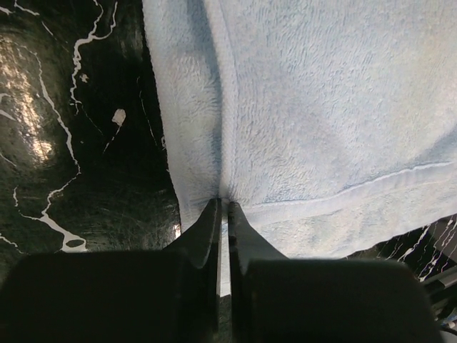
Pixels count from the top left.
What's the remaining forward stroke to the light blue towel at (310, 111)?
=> 3.4cm along the approach axis.
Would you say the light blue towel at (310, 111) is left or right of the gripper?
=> Looks like right.
